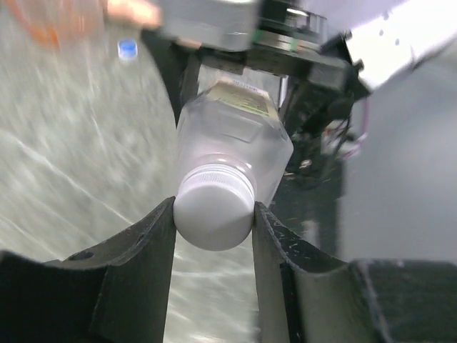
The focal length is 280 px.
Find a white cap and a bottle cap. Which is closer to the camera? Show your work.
White cap: at (213, 210), depth ≈ 13.0 cm
Bottle cap: at (127, 48), depth ≈ 43.1 cm
Comparison: 13.0 < 43.1
Closer to the camera: white cap
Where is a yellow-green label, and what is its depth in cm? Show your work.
Position in the image: (243, 96)
Edge pixels: (213, 86), (276, 108)
Size in the image = √((276 - 213)² + (108 - 86)²) = 67 px
Actual size ≈ 5.0 cm
Depth = focal length · actual size / size in the image = 280 · 5.0 / 67 = 20.9 cm
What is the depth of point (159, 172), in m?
0.380
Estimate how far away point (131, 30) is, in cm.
46.0
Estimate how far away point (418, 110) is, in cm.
57.6
